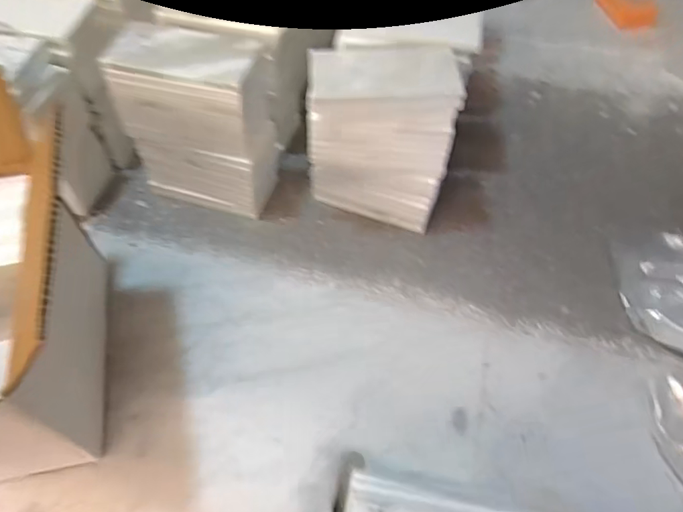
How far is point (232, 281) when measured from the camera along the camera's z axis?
607 mm

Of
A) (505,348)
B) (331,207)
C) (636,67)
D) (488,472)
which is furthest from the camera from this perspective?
(636,67)

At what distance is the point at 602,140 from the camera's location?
2.419ft

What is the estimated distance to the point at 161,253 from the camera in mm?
628

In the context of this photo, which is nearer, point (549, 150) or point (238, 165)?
point (238, 165)

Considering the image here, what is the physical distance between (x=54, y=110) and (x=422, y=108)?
0.39m

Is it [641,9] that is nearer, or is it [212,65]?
[212,65]

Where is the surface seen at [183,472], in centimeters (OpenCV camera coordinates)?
(-14.4, 19.9, 47.3)

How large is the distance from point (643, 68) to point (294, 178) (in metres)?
0.59

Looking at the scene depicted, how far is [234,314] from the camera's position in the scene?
1.892 ft

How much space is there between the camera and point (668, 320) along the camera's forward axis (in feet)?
1.79

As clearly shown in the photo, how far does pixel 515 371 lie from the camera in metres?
0.54

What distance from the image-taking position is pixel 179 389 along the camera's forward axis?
521 millimetres

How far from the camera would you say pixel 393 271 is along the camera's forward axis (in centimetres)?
61.8

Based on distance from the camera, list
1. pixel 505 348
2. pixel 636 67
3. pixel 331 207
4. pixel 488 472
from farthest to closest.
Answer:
pixel 636 67
pixel 331 207
pixel 505 348
pixel 488 472

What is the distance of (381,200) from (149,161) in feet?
0.95

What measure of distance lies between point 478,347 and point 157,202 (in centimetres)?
44.1

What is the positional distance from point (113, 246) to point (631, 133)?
0.72 metres

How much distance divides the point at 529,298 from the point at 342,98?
314 millimetres

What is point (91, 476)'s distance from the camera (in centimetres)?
47.1

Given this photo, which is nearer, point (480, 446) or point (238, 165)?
point (480, 446)

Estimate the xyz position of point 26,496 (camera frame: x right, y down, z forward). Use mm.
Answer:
(-285, 217, 466)

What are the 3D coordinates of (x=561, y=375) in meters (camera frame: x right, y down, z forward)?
(0.227, 0.124, 0.534)
